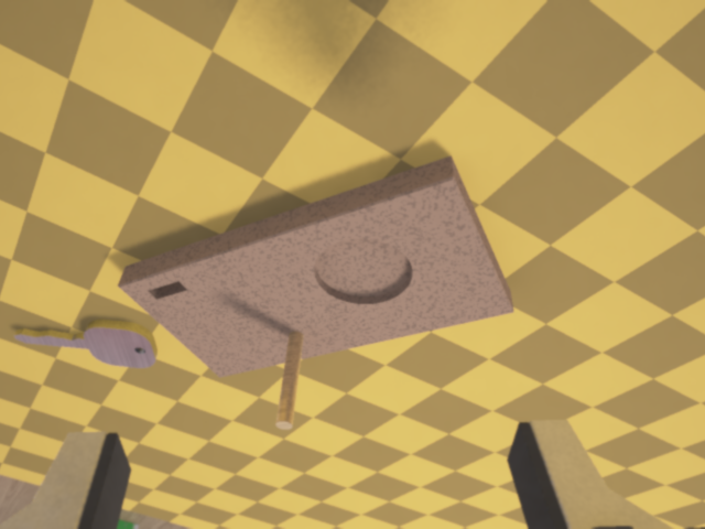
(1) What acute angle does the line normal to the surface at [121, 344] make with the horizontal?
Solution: 90 deg.
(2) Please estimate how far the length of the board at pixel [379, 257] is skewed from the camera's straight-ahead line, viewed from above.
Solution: 62 deg.
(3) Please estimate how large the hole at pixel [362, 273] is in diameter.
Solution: 3 centimetres.
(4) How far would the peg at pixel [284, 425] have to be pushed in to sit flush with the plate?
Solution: 3 centimetres.
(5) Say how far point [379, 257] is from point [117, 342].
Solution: 11 centimetres.
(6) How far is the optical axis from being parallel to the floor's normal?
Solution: 48 deg.
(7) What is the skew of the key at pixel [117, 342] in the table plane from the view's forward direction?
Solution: 88 deg.
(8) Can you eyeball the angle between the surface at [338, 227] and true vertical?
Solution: 90 deg.
